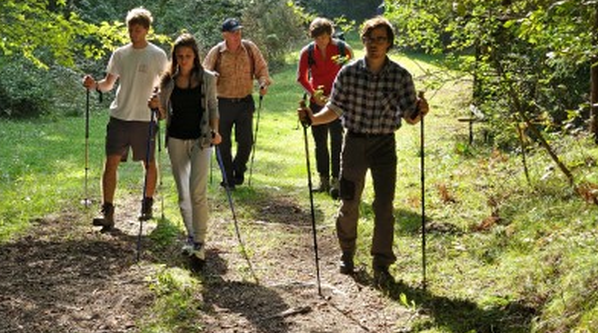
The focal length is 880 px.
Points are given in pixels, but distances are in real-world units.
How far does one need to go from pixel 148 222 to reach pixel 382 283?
3429 millimetres

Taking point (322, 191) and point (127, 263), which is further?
point (322, 191)

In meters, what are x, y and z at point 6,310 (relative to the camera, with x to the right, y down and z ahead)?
(-2.23, 1.10, 6.67)

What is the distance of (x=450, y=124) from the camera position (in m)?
18.2

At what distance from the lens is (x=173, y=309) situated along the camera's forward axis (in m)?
6.66

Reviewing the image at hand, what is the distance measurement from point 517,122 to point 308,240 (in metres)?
2.47

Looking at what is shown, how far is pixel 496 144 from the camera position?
40.8 feet

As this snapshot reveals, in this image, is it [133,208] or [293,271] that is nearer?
[293,271]

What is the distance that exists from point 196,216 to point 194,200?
139 millimetres

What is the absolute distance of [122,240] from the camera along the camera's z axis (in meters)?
9.06

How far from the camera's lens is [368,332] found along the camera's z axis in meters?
6.41

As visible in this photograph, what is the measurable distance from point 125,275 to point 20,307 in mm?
1149

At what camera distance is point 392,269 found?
788 cm

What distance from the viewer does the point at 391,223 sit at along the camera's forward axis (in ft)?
24.4

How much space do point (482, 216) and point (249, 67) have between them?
148 inches

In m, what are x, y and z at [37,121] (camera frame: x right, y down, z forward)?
(-7.13, -1.22, 23.63)

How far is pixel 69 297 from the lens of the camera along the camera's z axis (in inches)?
281

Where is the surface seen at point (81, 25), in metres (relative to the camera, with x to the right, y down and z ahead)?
(-2.63, -1.71, 10.51)

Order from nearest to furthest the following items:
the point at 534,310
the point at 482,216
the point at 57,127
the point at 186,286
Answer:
the point at 534,310 → the point at 186,286 → the point at 482,216 → the point at 57,127

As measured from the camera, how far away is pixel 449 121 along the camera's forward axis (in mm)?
19000

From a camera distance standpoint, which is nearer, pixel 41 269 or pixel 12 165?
pixel 41 269

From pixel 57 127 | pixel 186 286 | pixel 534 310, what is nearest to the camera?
pixel 534 310

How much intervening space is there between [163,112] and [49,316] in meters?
2.27
